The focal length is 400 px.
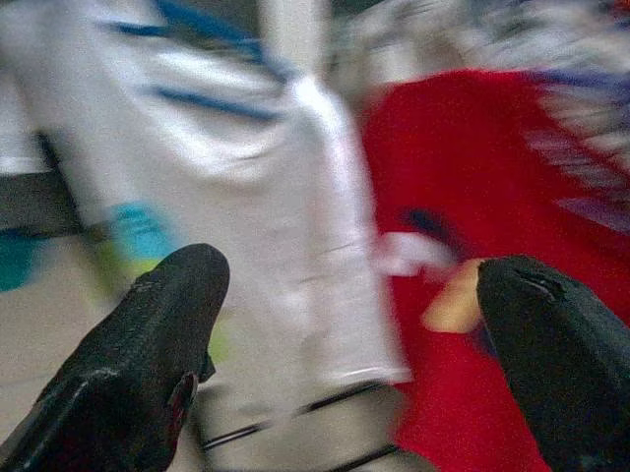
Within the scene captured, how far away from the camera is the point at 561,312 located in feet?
0.232

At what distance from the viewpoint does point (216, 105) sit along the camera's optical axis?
0.965 feet

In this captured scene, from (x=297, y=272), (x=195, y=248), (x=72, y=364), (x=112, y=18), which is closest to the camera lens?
(x=72, y=364)

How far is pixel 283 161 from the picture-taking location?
11.72 inches

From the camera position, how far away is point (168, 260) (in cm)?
8.6

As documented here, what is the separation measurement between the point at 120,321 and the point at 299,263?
0.296 meters

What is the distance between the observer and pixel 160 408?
2.64 inches

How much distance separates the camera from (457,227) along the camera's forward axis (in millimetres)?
398

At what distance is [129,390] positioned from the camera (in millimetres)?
61

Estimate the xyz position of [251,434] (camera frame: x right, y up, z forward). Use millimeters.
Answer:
(-141, -421, 854)

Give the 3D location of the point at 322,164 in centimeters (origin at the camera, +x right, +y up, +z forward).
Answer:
(0.3, 5.2, 28.4)

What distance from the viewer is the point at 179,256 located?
0.286 ft

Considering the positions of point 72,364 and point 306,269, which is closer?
point 72,364

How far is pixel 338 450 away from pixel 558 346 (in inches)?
34.38

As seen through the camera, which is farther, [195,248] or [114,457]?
[195,248]

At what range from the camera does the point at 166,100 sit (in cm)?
30.1

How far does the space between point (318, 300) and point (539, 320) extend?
29.9 centimetres

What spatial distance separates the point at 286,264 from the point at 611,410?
31.8 centimetres

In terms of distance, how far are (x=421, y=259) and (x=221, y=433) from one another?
664 mm

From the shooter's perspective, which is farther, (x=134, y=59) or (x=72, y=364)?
(x=134, y=59)

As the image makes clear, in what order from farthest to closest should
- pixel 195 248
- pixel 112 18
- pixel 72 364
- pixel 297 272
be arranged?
pixel 297 272 → pixel 112 18 → pixel 195 248 → pixel 72 364

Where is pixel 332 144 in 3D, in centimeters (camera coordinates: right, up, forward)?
(1.0, 6.3, 27.1)

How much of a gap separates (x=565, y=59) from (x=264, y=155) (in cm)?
32.5
